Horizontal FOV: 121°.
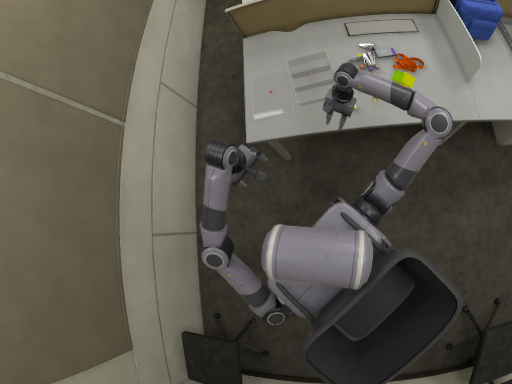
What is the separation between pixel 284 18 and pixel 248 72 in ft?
1.29

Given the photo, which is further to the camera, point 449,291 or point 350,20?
point 350,20

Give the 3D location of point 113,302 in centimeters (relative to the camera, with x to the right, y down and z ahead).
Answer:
(-83.7, 64.9, 115.8)

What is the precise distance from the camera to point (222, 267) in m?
0.66

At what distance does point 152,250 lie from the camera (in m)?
1.56

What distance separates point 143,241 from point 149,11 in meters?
1.86

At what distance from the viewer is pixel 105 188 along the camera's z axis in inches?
48.37

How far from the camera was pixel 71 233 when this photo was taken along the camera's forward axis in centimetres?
98.2

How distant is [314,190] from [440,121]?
131.4 cm

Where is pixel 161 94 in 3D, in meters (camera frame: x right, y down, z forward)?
(-0.762, -0.786, 1.754)

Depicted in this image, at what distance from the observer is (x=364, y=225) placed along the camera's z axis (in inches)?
24.41

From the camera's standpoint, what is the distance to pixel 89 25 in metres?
1.02

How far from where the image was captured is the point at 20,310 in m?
0.62

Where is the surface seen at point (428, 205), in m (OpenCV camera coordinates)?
(1.255, 0.098, 1.462)

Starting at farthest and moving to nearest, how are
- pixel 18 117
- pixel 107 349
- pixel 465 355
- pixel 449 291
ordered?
pixel 465 355, pixel 107 349, pixel 18 117, pixel 449 291

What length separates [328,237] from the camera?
1.590 feet

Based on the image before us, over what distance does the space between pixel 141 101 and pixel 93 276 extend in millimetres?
1212

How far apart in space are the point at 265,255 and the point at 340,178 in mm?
1378

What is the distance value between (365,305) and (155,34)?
230.3cm

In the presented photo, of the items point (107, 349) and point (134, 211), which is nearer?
point (107, 349)

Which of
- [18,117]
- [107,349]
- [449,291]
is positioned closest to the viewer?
[449,291]

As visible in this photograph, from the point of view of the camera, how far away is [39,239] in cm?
80.0
